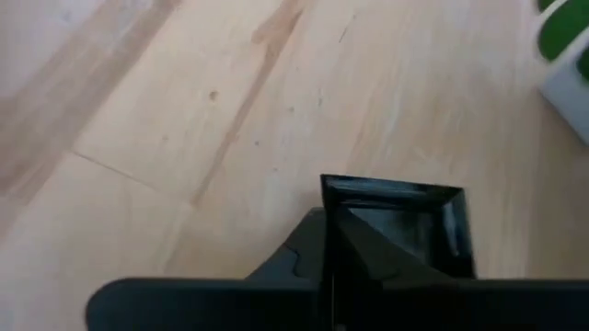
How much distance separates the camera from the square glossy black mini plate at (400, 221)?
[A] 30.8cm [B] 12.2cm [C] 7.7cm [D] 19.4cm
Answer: B
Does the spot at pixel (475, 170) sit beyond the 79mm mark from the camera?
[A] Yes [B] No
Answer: A
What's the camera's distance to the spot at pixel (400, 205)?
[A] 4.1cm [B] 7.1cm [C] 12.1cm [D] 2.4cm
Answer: C
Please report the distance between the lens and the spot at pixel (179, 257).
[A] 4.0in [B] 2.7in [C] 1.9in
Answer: A
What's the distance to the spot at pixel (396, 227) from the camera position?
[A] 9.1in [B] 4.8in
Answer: B
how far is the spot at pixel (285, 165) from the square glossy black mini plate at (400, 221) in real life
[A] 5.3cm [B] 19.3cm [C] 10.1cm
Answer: A
